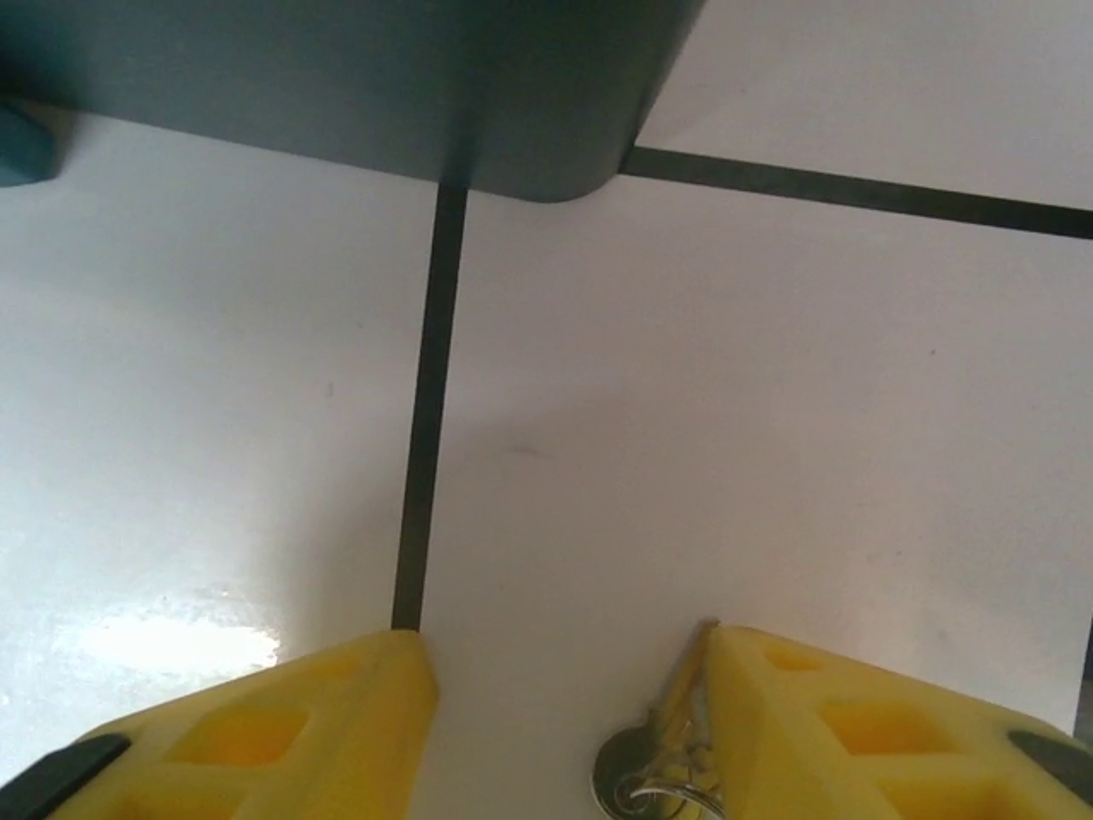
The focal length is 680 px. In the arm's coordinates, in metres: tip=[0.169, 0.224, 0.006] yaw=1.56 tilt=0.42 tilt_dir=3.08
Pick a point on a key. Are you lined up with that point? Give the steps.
Key: at (675, 718)
Going straight down, the gripper lands at: (560, 663)
Error right in the picture ≈ 0.016 m
Error up in the picture ≈ -0.009 m
Picture right, in the arm's axes = (cos(yaw), sin(yaw)) = (cos(1.56), sin(1.56)) = (0.011, 1.000)
Picture up, in the arm's axes = (-sin(yaw), cos(yaw)) = (-1.000, 0.011)
Move = error right × picture right + error up × picture up = 0.016 × (0.011, 1.000) + (-0.009) × (-1.000, 0.011) = (0.009, 0.016) m
Goal = tip + move = (0.169, 0.224) + (0.009, 0.016) = (0.178, 0.240) m
Length of the move = √(0.009² + 0.016²) = 0.018 m
Lined up (within 0.02 m)? 0.018 < 0.02, so yes
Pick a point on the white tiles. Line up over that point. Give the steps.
White tiles: at (767, 427)
Going straight down, the gripper lands at: (560, 663)
Error right in the picture ≈ 0.029 m
Error up in the picture ≈ 0.032 m
Picture right, in the arm's axes = (cos(yaw), sin(yaw)) = (cos(1.56), sin(1.56)) = (0.011, 1.000)
Picture up, in the arm's axes = (-sin(yaw), cos(yaw)) = (-1.000, 0.011)
Move = error right × picture right + error up × picture up = 0.029 × (0.011, 1.000) + 0.032 × (-1.000, 0.011) = (-0.032, 0.029) m
Goal = tip + move = (0.169, 0.224) + (-0.032, 0.029) = (0.137, 0.253) m
Length of the move = √((-0.032)² + 0.029²) = 0.043 m
Lined up already (within 0.02 m)? 0.043 ≥ 0.02, so no
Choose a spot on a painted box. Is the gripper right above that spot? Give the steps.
Painted box: at (427, 86)
Going straight down, the gripper lands at: (560, 663)
Error right in the picture ≈ -0.012 m
Error up in the picture ≈ 0.066 m
Picture right, in the arm's axes = (cos(yaw), sin(yaw)) = (cos(1.56), sin(1.56)) = (0.011, 1.000)
Picture up, in the arm's axes = (-sin(yaw), cos(yaw)) = (-1.000, 0.011)
Move = error right × picture right + error up × picture up = -0.012 × (0.011, 1.000) + 0.066 × (-1.000, 0.011) = (-0.066, -0.011) m
Goal = tip + move = (0.169, 0.224) + (-0.066, -0.011) = (0.103, 0.213) m
Length of the move = √((-0.066)² + (-0.011)²) = 0.067 m
Lined up (within 0.02 m)? 0.067 ≥ 0.02, so no
